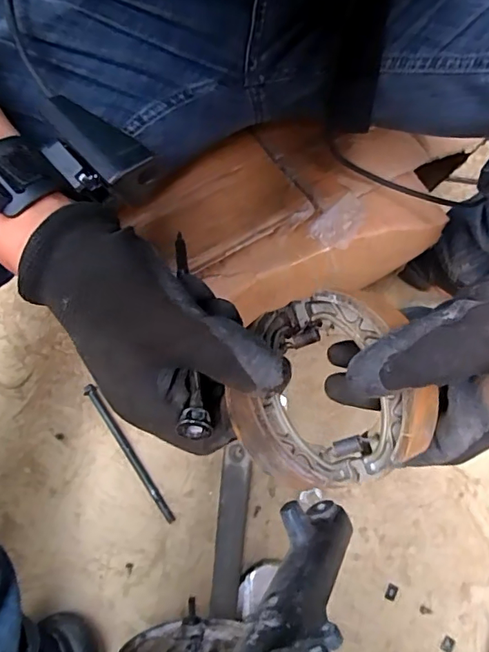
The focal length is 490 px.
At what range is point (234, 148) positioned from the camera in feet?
1.460

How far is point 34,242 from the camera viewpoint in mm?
222

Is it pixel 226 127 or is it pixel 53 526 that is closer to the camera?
pixel 226 127

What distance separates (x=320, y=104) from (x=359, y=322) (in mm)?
215

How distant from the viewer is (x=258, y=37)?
32.6 cm

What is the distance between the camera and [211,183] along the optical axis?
43.5 cm

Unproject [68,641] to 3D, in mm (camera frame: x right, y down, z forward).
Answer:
(-178, 319, 491)

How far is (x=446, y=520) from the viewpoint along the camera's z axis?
1.894 ft

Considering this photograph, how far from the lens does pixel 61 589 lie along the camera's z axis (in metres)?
0.552

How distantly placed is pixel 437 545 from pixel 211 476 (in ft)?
0.906

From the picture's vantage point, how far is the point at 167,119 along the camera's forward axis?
36.1 centimetres

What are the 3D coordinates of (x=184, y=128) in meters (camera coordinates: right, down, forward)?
(-0.047, -0.154, 0.377)

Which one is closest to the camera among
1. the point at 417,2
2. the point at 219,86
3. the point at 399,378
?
the point at 399,378

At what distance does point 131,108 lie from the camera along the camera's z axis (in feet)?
1.140

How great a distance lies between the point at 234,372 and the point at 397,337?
71mm

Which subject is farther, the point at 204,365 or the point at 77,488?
the point at 77,488

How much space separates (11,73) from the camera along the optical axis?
0.311 m

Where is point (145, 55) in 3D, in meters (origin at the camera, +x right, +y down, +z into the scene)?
(-0.067, -0.182, 0.328)

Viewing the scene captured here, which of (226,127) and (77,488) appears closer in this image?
(226,127)

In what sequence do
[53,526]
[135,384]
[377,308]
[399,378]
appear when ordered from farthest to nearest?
[377,308]
[53,526]
[135,384]
[399,378]

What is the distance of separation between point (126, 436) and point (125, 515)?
0.300 feet

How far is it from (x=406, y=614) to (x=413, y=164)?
487mm

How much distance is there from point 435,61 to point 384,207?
142 millimetres
